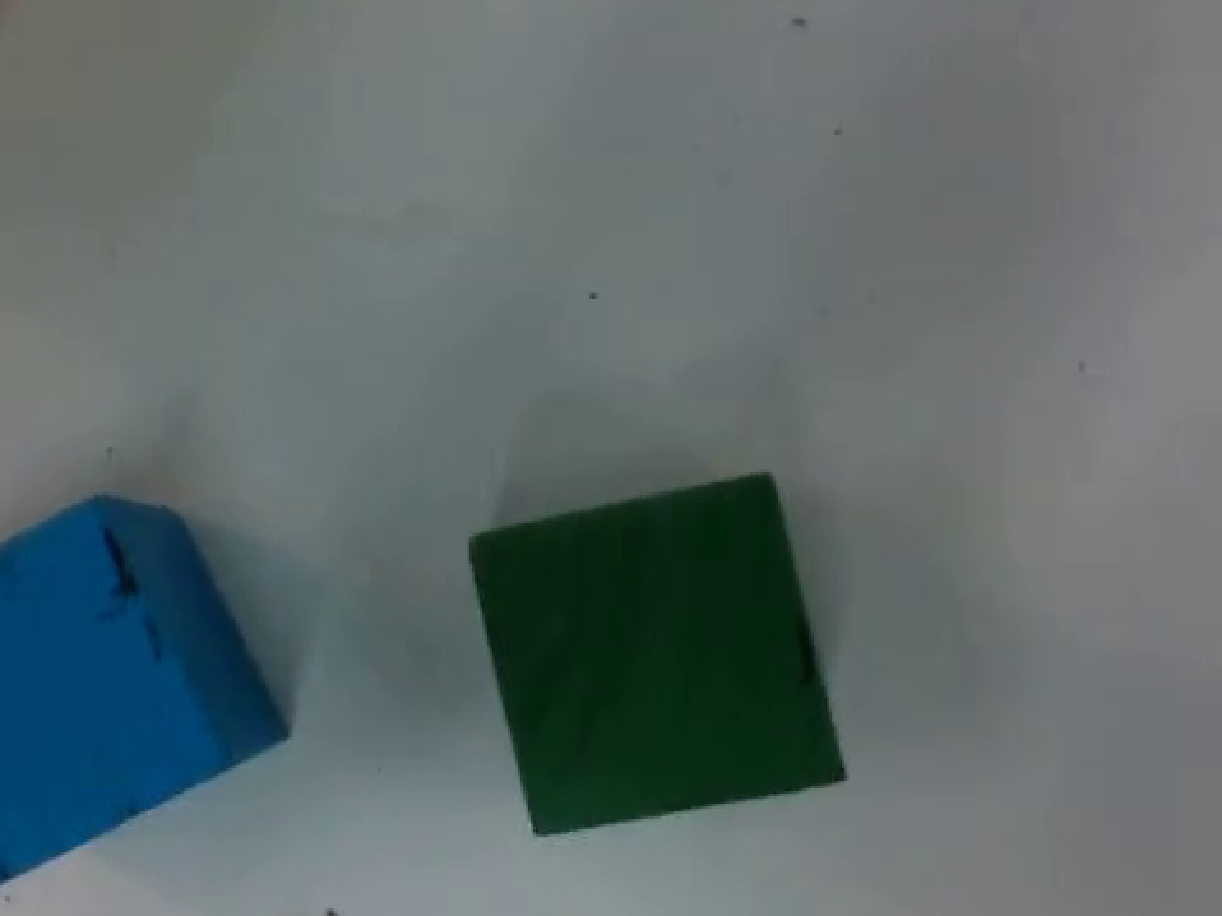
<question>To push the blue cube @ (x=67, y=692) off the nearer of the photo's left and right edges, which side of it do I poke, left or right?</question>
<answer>Right</answer>
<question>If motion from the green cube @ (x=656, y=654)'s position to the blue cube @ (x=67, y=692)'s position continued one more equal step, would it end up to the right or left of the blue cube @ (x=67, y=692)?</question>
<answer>Left</answer>
